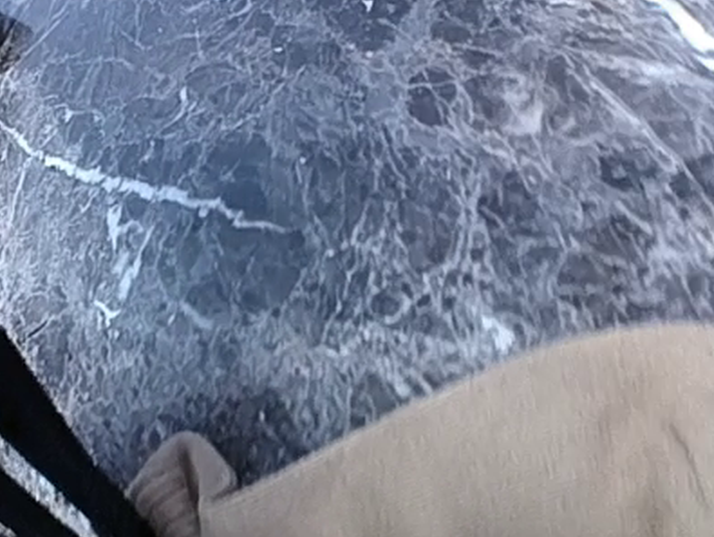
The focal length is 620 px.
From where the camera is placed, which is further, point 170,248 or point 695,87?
point 170,248

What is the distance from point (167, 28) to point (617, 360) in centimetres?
23.0

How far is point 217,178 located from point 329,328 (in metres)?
0.07

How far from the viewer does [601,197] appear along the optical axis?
0.418ft

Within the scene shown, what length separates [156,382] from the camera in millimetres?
182

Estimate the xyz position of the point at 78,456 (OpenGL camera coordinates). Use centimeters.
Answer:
(-6.9, -4.6, -13.7)

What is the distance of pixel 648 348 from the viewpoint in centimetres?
10.7

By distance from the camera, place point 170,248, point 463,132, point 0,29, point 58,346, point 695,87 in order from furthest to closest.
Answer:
point 0,29 → point 58,346 → point 170,248 → point 463,132 → point 695,87

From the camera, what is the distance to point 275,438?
152mm

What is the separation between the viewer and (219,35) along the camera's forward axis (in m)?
0.23

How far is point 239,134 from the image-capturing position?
0.651ft

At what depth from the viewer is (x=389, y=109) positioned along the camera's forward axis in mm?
167

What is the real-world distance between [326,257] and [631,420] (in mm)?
88

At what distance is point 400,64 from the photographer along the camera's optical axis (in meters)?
0.17

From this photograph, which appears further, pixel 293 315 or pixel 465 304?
pixel 293 315

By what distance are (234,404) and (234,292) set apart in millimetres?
33

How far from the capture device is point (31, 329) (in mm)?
235

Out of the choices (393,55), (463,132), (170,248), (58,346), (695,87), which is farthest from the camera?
(58,346)

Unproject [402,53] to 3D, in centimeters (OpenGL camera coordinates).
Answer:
(1.4, 6.2, -17.2)

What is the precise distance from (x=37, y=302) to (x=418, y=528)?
7.74 inches

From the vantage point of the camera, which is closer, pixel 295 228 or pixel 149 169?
pixel 295 228

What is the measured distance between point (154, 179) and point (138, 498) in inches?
4.52

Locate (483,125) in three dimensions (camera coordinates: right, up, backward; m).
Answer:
(0.032, 0.035, -0.149)
